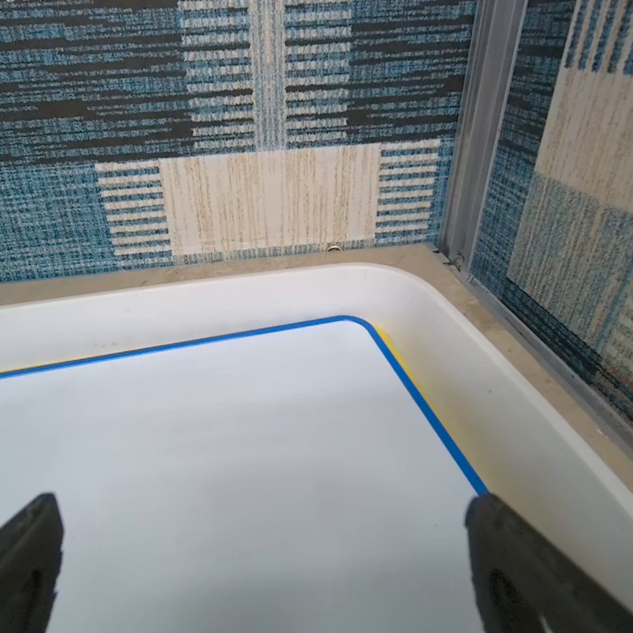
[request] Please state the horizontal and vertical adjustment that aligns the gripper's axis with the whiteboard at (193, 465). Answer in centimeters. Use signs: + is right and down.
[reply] [-4.2, 9.8]
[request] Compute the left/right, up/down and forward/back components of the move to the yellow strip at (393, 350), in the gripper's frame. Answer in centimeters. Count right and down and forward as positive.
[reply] [9.3, 9.2, 19.8]
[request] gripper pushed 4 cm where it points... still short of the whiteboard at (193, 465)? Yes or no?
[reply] Yes.
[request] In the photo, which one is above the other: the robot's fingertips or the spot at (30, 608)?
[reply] The robot's fingertips.
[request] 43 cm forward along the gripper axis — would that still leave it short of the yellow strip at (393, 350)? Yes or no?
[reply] No.
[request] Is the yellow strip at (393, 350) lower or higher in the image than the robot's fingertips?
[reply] Higher.
